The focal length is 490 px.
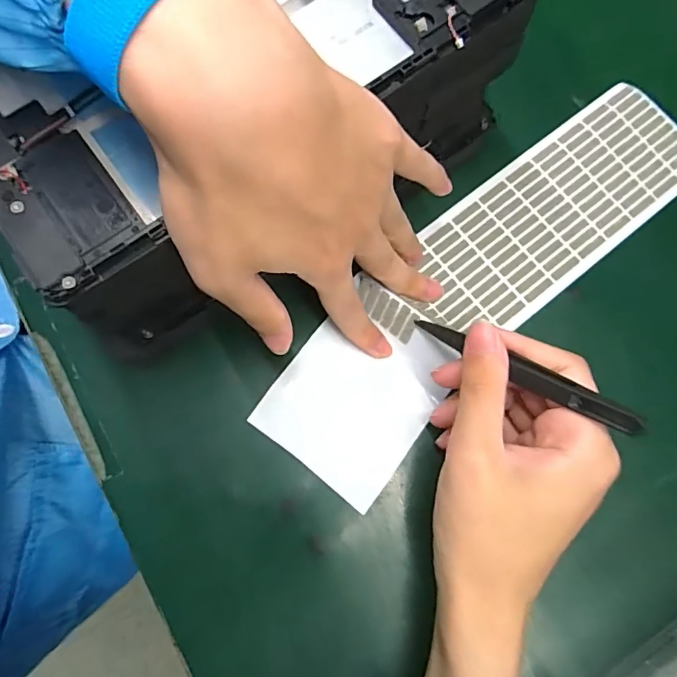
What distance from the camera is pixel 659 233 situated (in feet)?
0.969

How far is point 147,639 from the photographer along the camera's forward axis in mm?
938

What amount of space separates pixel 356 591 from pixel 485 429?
0.114 metres

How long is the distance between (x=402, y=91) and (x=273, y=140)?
9.1 cm

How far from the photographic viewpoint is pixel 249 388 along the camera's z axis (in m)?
0.274

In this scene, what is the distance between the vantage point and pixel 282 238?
0.177 m

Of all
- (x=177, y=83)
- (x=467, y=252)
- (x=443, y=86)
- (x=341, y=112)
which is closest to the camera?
(x=177, y=83)

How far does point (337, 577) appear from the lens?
0.835 feet

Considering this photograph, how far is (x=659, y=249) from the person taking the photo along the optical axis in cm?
29.3

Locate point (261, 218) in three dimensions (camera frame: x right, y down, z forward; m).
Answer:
(-0.027, -0.041, 0.167)

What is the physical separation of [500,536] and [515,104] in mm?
246

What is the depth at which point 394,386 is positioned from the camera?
276mm

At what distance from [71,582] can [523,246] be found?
17.76 inches

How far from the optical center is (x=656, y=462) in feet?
0.867

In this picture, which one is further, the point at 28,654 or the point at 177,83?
the point at 28,654

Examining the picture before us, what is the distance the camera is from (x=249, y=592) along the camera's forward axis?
25.4cm

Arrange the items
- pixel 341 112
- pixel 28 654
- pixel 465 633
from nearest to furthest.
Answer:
pixel 341 112
pixel 465 633
pixel 28 654

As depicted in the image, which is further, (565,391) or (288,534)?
(288,534)

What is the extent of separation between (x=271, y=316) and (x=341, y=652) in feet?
0.565

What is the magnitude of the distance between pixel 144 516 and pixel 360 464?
4.55 inches

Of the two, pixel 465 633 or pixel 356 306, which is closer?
pixel 465 633

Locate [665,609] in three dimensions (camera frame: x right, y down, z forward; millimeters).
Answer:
(159, 132, 237)

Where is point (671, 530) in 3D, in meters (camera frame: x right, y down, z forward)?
(0.173, 0.099, 0.252)
